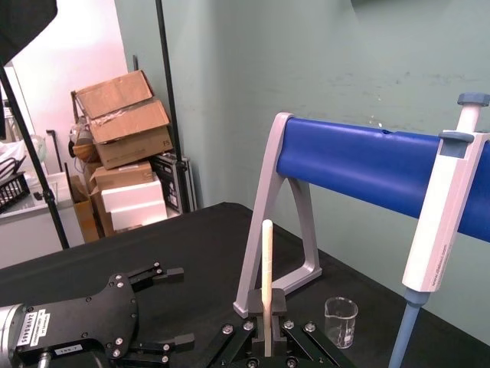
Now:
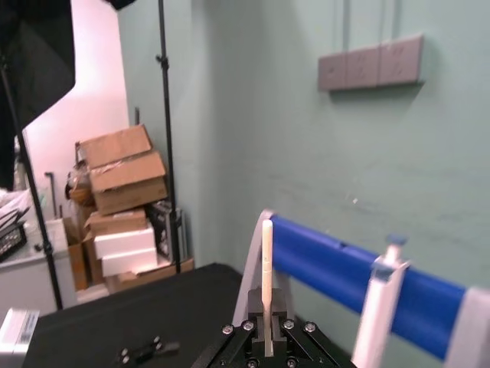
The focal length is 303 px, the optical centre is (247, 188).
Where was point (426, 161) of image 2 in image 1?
[473, 63]
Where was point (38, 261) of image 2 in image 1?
[41, 210]
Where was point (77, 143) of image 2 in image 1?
[73, 92]
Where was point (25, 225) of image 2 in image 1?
[26, 177]
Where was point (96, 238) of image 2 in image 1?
[103, 192]
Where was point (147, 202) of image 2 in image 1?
[152, 154]
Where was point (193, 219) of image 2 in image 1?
[201, 170]
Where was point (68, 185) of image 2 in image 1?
[71, 141]
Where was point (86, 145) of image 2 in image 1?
[82, 94]
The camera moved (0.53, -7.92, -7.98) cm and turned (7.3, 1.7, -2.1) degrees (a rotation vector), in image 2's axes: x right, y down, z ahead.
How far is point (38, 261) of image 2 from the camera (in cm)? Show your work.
Match in image 1: (41, 210)
Lens distortion: small
Without the rotation = (41, 210) rotated by (-7.3, -1.7, 2.1) degrees = (23, 242)
Disparity in y = 242 - 261 = -19 px
Pixels from centre = 242 - 188 = 54 px
Depth = (focal length · move down - pixels from centre · move ahead) / disparity = (303 · (-7.92) - 54 · (-7.98)) / (-19) = (-2399.76 - (-430.92)) / (-19) = -1968.84 / (-19) = 103.6 cm
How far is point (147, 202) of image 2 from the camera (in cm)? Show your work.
Match in image 1: (152, 154)
Lens distortion: small
Without the rotation = (152, 154) rotated by (-7.3, -1.7, 2.1) degrees = (143, 189)
Disparity in y = 189 - 202 = -13 px
Pixels from centre = 189 - 188 = 1 px
Depth = (focal length · move down - pixels from centre · move ahead) / disparity = (303 · (-7.92) - 1 · (-7.98)) / (-13) = (-2399.76 - (-7.98)) / (-13) = -2391.78 / (-13) = 184.0 cm
